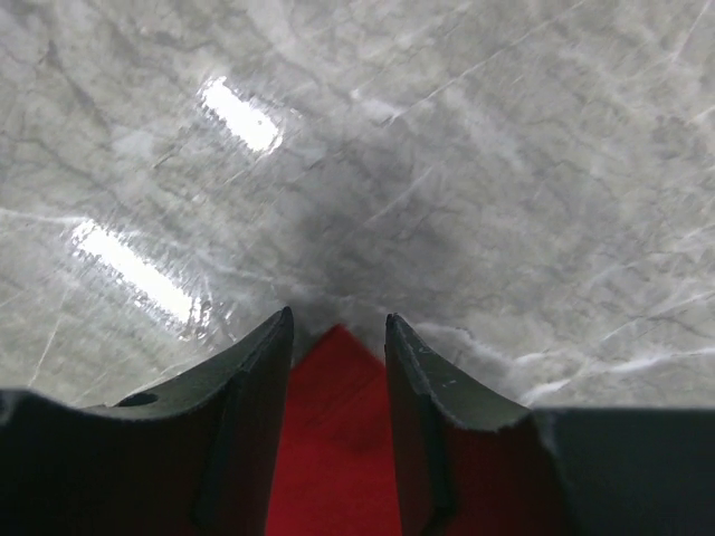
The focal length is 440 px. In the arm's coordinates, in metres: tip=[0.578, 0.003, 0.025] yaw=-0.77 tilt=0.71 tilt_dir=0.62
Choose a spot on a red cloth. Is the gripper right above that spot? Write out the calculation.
Red cloth: at (333, 485)
Spot straight below the gripper: (336, 317)
Offset right in the image ~ -0.001 m
Offset up in the image ~ -0.068 m
Image right, in the arm's axes = (cos(yaw), sin(yaw)) = (cos(-0.77), sin(-0.77)) = (0.718, -0.696)
Image up, in the arm's axes = (-sin(yaw), cos(yaw)) = (0.696, 0.718)
Move = offset right * image right + offset up * image up = -0.001 * (0.718, -0.696) + (-0.068) * (0.696, 0.718) = (-0.048, -0.048) m
Target = tip + move = (0.578, 0.003) + (-0.048, -0.048) = (0.530, -0.045) m
Distance to move = sqrt((-0.048)**2 + (-0.048)**2) = 0.068 m
Lined up (within 0.02 m)? 0.068 >= 0.02, so no
